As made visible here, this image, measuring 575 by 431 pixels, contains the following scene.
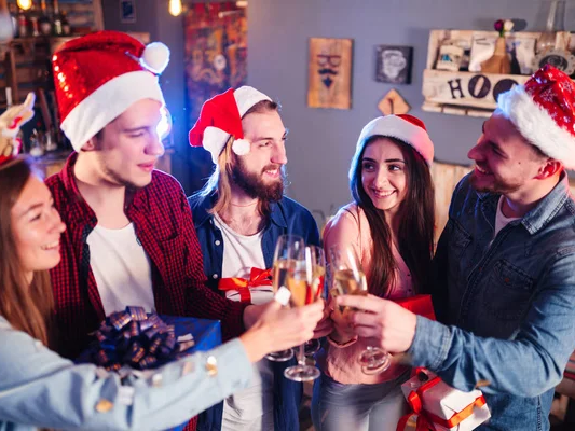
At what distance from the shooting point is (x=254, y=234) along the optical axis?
2093 mm

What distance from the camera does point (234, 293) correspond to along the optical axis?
6.41 feet

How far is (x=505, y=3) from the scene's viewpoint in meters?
3.56

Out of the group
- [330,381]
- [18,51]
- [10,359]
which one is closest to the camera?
[10,359]

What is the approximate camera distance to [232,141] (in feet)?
7.19

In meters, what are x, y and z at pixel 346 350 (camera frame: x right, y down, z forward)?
(0.20, 0.45, 1.85)

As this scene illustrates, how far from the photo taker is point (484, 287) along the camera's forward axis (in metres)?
1.68

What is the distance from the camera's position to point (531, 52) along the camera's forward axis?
11.4 feet

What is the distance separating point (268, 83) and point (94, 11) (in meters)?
2.02

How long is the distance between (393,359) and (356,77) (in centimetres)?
290

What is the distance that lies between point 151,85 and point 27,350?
79 cm

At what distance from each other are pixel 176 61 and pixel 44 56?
1577 millimetres

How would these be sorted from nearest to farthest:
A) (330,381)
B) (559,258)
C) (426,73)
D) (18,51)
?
(559,258)
(330,381)
(426,73)
(18,51)

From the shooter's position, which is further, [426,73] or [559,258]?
[426,73]

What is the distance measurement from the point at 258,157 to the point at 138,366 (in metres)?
1.12

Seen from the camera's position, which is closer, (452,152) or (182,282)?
(182,282)

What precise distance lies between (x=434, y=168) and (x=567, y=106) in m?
2.42

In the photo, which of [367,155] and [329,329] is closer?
[329,329]

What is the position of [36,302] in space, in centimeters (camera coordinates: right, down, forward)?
(-60, 21, 129)

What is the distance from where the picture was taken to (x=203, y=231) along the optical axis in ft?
6.74

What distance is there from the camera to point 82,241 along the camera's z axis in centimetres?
151

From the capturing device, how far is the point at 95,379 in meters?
1.10

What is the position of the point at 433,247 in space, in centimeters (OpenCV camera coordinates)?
(54, 12, 205)
